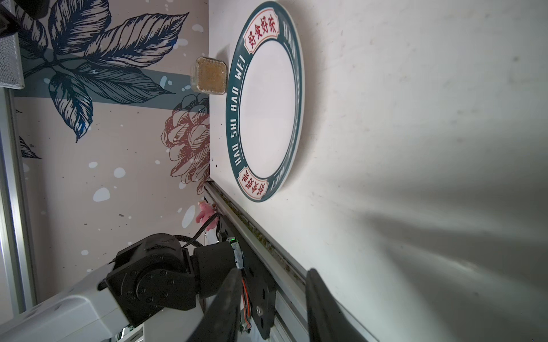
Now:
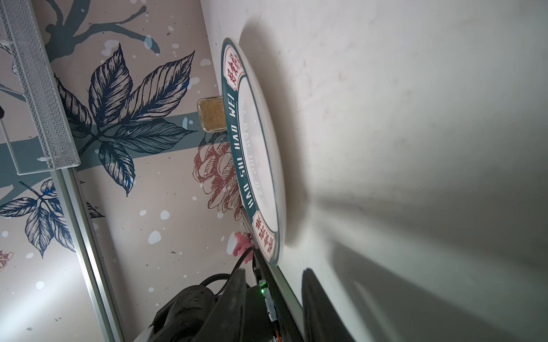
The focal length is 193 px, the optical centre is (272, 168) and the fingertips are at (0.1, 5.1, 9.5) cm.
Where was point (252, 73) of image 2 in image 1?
[298, 30]
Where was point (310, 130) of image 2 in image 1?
[334, 82]
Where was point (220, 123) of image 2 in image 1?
[214, 86]
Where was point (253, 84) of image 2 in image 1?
[294, 42]
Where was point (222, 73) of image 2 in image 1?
[242, 34]
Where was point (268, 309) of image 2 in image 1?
[236, 259]
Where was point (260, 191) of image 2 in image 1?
[255, 147]
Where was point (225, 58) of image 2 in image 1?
[253, 21]
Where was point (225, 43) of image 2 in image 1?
[262, 5]
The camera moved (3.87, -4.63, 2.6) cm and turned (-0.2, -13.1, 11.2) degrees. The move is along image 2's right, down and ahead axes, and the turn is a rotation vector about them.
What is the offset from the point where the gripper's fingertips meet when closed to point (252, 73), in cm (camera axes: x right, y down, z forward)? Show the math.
Match in image 1: (298, 30)
Lens distortion: small
With the camera's turn undone = (298, 30) rotated by (0.2, 13.1, -11.2) degrees = (315, 16)
Shift in x = 315 − 252 = 63 px
Pixels from centre = 315 − 272 = 43 px
Depth = (focal length × move right − pixels from centre × move ahead) ÷ shift = (193 × 3.87 − 43 × 2.6) ÷ 63 = (746.91 − 111.8) ÷ 63 = 635.11 ÷ 63 = 10.1 cm
Right of the camera ≈ -1.1 cm
Down from the camera ≈ -4.7 cm
From the fingertips = (right, down, depth) − fingertips = (-1.1, -4.7, 10.1) − (0.1, 5.1, 9.5) = (-1.2, -9.8, 0.6) cm
Between the fingers? no
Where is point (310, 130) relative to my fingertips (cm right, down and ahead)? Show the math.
Match in image 1: (334, 82)
Lens distortion: small
With the camera's turn undone = (334, 82) rotated by (0.2, 13.1, -11.2) degrees = (367, 57)
Shift in y = 57 − 130 = -73 px
Pixels from centre = 57 − 168 = -111 px
Depth = (focal length × move down − pixels from centre × move ahead) ÷ shift = (193 × (-4.63) − (-111) × 2.6) ÷ (-73) = (-893.59 − (-288.6)) ÷ (-73) = -604.99 ÷ (-73) = 8.3 cm
Right of the camera = (x − centre x) × depth ÷ focal length = (310 − 272) × 8.3 ÷ 193 = 1.6 cm
Down from the camera = (y − centre y) × depth ÷ focal length = (130 − 168) × 8.3 ÷ 193 = -1.6 cm
From the fingertips = (right, down, depth) − fingertips = (1.6, -1.6, 8.3) − (0.1, 5.1, 9.5) = (1.5, -6.7, -1.2) cm
Between the fingers? no
